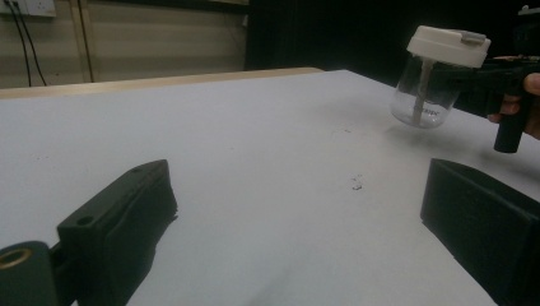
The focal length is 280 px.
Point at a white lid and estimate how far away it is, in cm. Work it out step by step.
Position in the image: (456, 47)
Opposite edges: (445, 63), (451, 30)
Span in the image = √((451 − 445)² + (63 − 30)²) = 34 px
True span ≈ 3.5 cm
Depth = focal length × true span ÷ span in the image = 280 × 3.5 ÷ 34 = 28.8 cm
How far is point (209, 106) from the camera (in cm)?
37.5
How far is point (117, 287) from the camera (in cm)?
6.3
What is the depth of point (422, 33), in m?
0.32
